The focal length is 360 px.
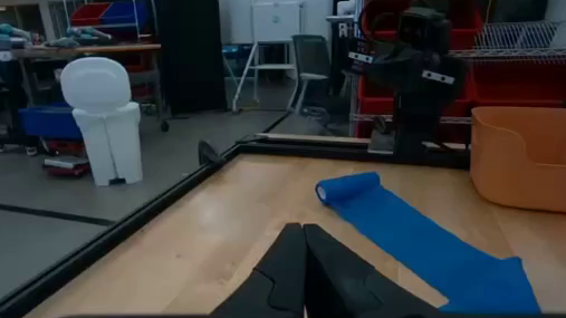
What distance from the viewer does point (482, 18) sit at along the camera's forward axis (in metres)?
1.84

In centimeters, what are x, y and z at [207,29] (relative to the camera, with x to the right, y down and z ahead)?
(-95.4, -161.6, 456.8)

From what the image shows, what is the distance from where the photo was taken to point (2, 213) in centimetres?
219.0

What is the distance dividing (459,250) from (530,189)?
0.556ft

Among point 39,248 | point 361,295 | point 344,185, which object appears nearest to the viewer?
point 361,295

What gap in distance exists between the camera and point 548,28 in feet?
6.70

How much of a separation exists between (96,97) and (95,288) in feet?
7.47

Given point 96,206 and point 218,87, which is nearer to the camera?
point 96,206

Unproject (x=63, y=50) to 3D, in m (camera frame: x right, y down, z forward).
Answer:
(-1.814, -0.892, 2.941)

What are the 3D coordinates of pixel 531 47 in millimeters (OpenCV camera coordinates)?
(1354, -606, 2034)

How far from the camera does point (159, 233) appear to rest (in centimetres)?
47.9

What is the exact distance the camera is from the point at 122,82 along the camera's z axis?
7.784 feet

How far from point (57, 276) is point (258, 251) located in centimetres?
22.2

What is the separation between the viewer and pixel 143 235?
0.47 metres

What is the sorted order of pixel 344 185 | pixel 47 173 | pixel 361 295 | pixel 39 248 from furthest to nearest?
pixel 47 173
pixel 39 248
pixel 344 185
pixel 361 295

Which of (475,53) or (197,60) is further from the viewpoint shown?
(197,60)

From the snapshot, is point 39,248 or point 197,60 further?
point 197,60

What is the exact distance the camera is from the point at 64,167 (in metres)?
2.74

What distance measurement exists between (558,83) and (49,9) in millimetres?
5895

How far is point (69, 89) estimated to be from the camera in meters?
2.29

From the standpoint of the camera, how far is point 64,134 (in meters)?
2.64

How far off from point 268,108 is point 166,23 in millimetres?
1649

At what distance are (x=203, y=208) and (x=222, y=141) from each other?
310.8 centimetres
